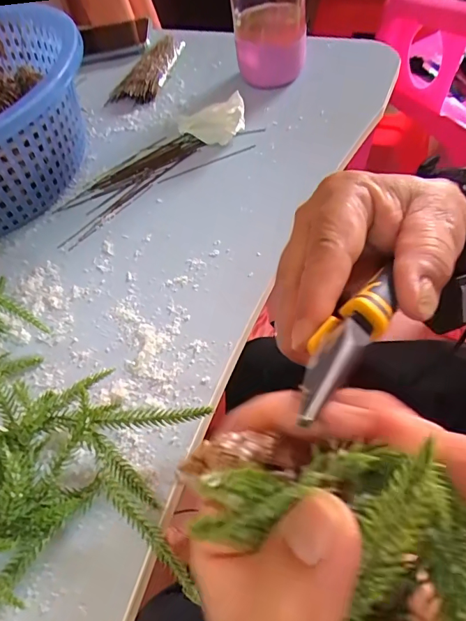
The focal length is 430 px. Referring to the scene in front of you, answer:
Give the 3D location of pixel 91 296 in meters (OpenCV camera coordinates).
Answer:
(-0.111, -0.011, 0.335)

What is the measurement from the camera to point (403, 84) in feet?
2.524

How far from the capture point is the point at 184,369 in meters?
0.288

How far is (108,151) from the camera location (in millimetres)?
435

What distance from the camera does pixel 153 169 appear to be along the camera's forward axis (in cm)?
41.2

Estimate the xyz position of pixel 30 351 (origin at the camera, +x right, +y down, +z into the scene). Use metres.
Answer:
(-0.147, 0.030, 0.312)

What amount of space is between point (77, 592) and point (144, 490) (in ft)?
0.185

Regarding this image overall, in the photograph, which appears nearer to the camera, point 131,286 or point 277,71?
point 131,286

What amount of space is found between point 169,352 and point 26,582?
0.148m

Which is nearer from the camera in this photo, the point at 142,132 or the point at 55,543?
the point at 55,543

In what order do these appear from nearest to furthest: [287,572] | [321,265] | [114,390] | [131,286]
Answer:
[287,572] < [321,265] < [114,390] < [131,286]

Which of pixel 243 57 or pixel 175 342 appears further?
pixel 243 57

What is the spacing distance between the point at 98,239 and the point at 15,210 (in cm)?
7.2

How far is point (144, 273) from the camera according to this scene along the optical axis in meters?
0.344

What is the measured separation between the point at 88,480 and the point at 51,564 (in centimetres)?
4.4

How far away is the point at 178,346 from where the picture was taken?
299mm

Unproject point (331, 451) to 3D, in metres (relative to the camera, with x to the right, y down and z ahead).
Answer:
(0.025, 0.036, 0.109)

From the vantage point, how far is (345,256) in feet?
0.583

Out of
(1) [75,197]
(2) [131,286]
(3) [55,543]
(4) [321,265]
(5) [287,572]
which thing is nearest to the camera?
(5) [287,572]

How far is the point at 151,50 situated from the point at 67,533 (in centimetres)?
50.5

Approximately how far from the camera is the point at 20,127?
0.319m

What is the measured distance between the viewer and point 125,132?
450mm

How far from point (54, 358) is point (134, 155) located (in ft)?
0.713
